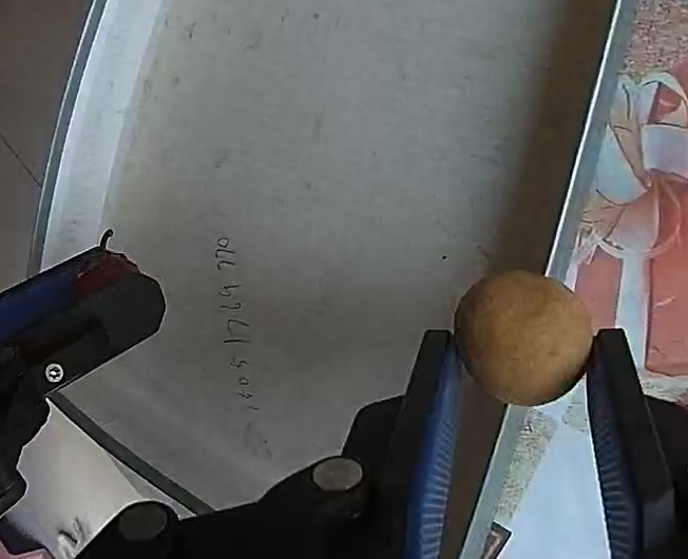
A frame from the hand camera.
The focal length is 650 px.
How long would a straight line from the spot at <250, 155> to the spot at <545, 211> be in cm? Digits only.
11.1
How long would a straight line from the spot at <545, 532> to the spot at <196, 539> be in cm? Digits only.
14.2
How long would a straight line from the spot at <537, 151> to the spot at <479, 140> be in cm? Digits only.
1.9
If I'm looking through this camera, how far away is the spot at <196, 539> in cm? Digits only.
7.8
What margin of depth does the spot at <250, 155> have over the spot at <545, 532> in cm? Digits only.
5.0
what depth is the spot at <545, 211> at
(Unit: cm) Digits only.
18.0
